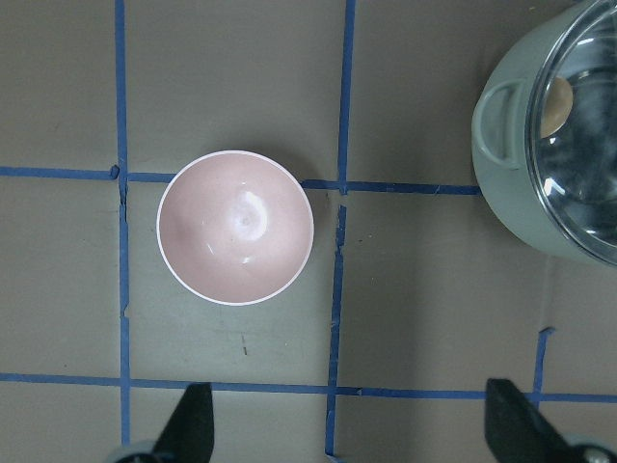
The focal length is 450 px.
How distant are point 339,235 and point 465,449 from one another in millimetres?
299

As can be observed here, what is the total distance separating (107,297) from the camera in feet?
1.647

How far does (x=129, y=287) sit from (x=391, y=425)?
1.125 ft

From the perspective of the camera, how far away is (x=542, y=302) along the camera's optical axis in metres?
0.507

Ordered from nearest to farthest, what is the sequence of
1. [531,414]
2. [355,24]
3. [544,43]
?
[531,414]
[544,43]
[355,24]

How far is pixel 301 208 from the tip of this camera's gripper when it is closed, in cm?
30.1

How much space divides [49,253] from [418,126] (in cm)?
42.9

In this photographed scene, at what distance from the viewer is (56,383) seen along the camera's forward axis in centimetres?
51.5

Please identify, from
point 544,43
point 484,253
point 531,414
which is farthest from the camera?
point 484,253

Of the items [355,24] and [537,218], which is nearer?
[537,218]

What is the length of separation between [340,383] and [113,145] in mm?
368

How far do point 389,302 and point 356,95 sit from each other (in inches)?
9.11

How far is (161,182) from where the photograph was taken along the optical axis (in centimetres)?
48.6

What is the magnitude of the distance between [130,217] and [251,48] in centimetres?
22.4

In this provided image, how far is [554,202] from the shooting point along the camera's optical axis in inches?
14.05

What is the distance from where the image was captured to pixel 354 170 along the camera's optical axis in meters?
0.485

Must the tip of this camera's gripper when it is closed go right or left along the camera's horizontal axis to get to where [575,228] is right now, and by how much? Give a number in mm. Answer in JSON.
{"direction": "right", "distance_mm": 201}

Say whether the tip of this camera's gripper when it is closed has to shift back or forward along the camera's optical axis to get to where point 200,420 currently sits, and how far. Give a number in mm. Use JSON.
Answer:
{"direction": "back", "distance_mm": 30}

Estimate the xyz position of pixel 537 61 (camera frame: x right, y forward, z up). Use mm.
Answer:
(177, 351, 134)

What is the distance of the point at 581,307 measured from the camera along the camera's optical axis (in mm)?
508

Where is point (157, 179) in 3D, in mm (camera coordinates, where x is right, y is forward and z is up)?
(-169, 485, 55)

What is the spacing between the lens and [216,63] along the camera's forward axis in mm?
468

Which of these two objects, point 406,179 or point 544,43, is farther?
point 406,179

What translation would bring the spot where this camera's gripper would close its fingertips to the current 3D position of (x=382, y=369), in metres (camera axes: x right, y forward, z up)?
(0.069, 0.356, -0.103)

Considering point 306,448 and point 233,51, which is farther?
point 306,448

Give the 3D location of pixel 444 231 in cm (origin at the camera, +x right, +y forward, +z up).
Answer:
(14.7, 49.5, -0.2)

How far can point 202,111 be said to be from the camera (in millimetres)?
475
